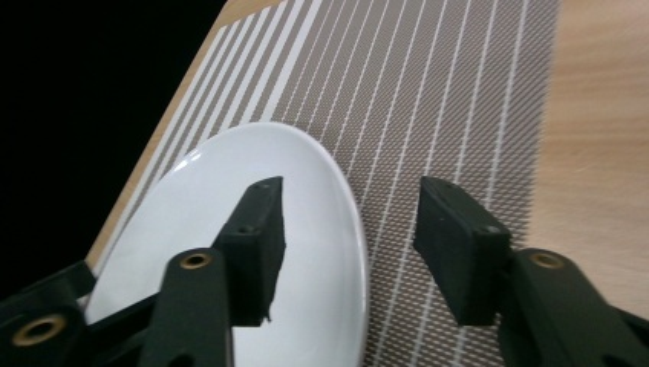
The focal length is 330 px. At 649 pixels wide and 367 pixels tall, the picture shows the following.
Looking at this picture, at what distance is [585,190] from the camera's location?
0.102m

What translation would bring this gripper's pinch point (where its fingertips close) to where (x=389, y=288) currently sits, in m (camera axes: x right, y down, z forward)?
(0.016, 0.033, 0.012)

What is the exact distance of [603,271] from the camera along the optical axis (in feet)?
0.300

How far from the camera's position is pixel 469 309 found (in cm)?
7.4

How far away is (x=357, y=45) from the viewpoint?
0.200 m

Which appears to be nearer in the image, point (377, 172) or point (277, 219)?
point (277, 219)

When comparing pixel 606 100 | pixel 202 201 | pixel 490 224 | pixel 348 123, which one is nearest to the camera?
pixel 490 224

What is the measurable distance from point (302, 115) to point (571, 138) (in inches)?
5.30

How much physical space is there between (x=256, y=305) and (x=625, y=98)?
0.129 m

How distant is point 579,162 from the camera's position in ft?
0.348

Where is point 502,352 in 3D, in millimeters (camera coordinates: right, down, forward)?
(39, 37, 72)

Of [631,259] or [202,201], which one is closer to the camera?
[631,259]

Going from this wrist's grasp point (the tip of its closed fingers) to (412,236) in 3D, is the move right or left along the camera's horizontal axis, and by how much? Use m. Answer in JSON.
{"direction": "right", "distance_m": 0.025}

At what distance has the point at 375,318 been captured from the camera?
0.400 ft

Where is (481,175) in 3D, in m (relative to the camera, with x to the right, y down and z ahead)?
(0.058, -0.003, 0.123)

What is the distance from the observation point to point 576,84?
0.117 m

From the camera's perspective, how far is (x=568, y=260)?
0.220 ft

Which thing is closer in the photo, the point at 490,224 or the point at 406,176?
the point at 490,224

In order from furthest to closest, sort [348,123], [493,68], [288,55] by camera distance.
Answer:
[288,55]
[348,123]
[493,68]

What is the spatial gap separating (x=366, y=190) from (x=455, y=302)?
77mm

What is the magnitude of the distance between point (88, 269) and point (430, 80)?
25.6 centimetres

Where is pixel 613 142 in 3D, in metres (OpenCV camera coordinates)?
(0.090, -0.013, 0.103)

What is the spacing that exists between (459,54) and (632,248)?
0.102 m

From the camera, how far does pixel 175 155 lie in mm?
279

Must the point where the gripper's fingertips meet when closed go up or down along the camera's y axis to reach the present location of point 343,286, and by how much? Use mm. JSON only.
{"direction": "down", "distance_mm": 36}

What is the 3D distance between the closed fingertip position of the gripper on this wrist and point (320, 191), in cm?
4.5

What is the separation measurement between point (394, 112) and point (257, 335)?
0.121 metres
